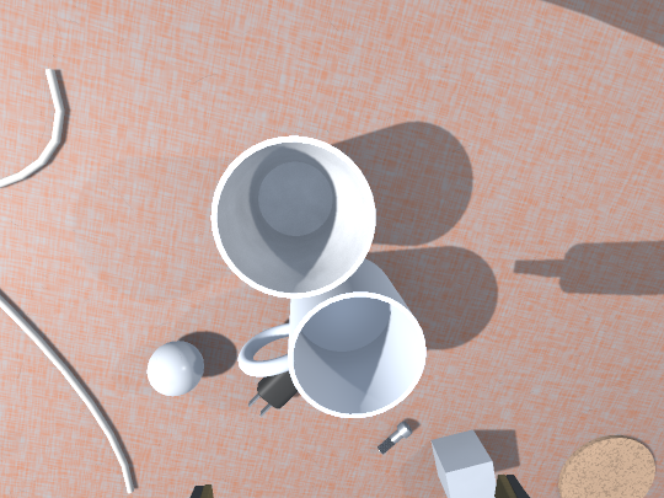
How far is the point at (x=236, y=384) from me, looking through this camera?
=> 34.0 centimetres
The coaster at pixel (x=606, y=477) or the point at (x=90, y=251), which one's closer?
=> the point at (x=90, y=251)
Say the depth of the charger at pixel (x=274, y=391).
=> 32.2 centimetres
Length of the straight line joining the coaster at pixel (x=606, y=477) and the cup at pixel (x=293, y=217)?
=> 37.5 centimetres
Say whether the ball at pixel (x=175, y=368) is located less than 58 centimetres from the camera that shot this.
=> yes
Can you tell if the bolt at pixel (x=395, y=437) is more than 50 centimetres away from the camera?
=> no
